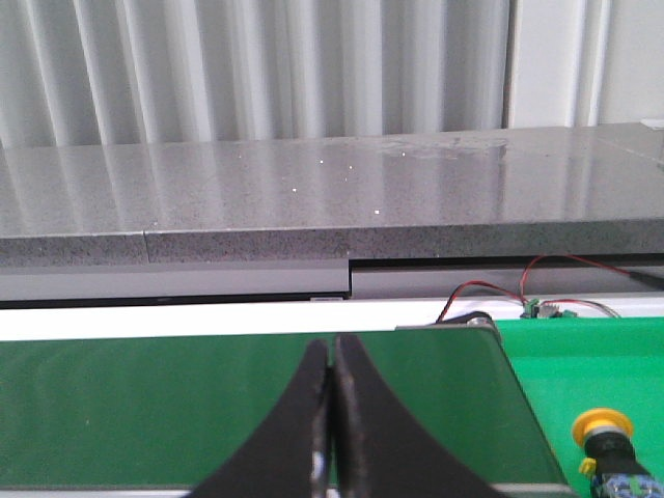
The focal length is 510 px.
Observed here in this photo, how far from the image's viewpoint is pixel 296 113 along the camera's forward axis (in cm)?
104.6

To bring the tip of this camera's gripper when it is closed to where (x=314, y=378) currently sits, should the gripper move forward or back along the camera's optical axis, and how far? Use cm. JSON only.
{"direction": "back", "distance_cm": 2.5}

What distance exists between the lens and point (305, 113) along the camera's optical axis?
40.38 inches

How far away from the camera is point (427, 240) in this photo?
55.4 cm

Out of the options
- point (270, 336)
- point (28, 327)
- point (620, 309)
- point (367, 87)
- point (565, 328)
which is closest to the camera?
point (270, 336)

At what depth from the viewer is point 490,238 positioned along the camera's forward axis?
1.798 feet

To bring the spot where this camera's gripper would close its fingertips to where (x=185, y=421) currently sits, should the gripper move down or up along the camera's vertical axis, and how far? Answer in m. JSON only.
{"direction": "down", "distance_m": 0.081}

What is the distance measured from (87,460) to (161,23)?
0.916 metres

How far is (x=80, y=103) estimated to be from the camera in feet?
3.578

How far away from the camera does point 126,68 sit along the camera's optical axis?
3.452 feet

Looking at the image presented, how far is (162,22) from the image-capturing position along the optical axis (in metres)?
1.002

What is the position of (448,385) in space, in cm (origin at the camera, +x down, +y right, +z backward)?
(9.6, 7.8, -33.2)

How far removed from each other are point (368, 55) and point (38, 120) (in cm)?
72.3

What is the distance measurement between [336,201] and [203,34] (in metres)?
0.553

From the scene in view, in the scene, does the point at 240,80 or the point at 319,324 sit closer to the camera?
the point at 319,324

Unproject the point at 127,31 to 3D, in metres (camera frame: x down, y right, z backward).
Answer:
(-0.408, -0.400, -1.023)

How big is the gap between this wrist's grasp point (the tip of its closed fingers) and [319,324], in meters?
0.441

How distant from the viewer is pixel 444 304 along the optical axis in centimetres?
57.8

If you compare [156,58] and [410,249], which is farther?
[156,58]

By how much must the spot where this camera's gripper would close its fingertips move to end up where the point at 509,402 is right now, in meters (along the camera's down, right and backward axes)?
(0.070, 0.108, -0.200)

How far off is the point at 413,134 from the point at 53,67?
0.753m

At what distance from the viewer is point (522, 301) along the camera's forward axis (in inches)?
22.13

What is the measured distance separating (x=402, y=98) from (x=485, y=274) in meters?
0.565

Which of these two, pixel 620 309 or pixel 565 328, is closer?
pixel 565 328

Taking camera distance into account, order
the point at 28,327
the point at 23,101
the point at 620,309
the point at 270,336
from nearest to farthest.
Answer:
the point at 270,336, the point at 620,309, the point at 28,327, the point at 23,101

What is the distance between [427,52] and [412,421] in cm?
101.6

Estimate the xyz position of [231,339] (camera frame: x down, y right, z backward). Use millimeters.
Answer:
(80, -75, -397)
